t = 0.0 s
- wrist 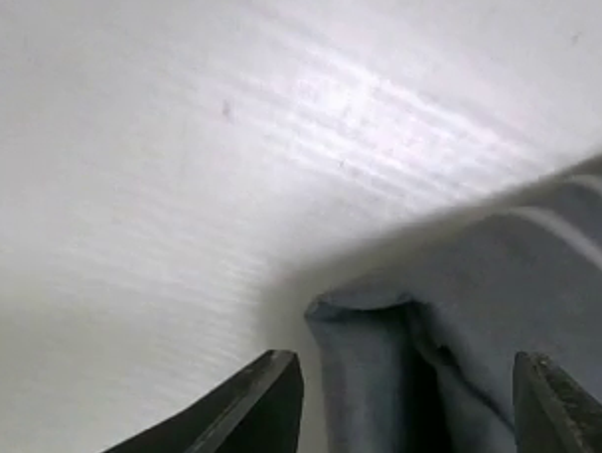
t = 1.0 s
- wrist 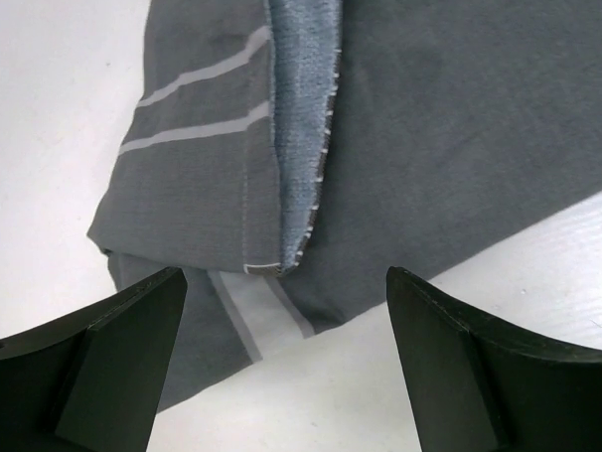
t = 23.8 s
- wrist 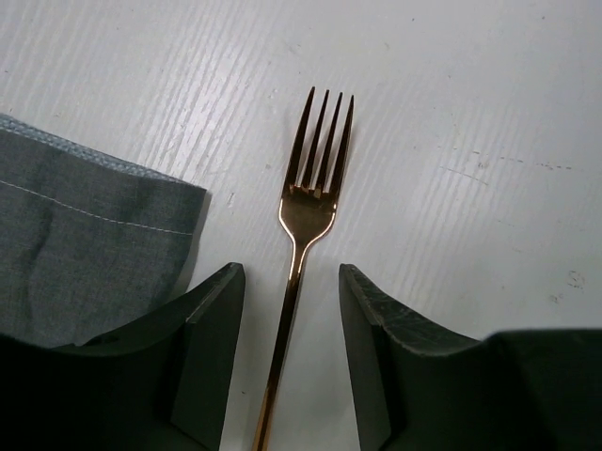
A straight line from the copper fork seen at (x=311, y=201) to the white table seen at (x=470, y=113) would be 8 centimetres long.
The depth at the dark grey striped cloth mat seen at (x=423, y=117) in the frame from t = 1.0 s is 18 centimetres.
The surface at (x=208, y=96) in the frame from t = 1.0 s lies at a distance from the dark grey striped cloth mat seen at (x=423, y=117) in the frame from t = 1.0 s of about 10 centimetres.
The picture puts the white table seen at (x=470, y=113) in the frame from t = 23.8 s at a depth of 16 centimetres.
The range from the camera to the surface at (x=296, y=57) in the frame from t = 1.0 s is 17 centimetres.
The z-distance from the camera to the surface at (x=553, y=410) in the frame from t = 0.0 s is 10 centimetres.
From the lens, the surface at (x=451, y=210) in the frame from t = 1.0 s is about 19 centimetres away.
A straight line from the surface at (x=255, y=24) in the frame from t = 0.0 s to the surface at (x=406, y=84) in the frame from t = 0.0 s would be 5 centimetres long.
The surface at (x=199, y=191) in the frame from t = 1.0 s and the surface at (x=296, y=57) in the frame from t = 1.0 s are 7 centimetres apart.
